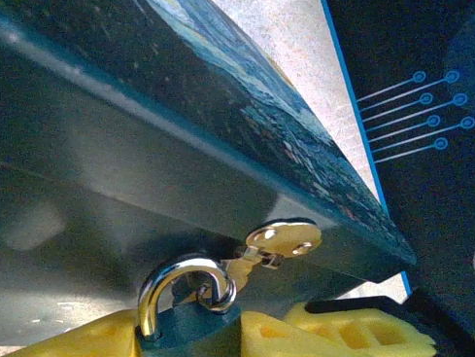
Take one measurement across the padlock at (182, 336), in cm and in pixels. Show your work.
Real size ≈ 2.2 cm
Edge pixels: (139, 344), (240, 326)
Apparent size = sqrt((240 - 139)^2 + (344 - 326)^2) = 103 px
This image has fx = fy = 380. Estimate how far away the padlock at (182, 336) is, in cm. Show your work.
Depth = focal length * real size / apparent size = 380 * 2.2 / 103 = 8.1 cm
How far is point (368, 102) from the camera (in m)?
0.637
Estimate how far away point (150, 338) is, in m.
0.079
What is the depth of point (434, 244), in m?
0.576
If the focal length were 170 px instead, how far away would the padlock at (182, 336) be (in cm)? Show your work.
Depth = focal length * real size / apparent size = 170 * 2.2 / 103 = 3.6 cm
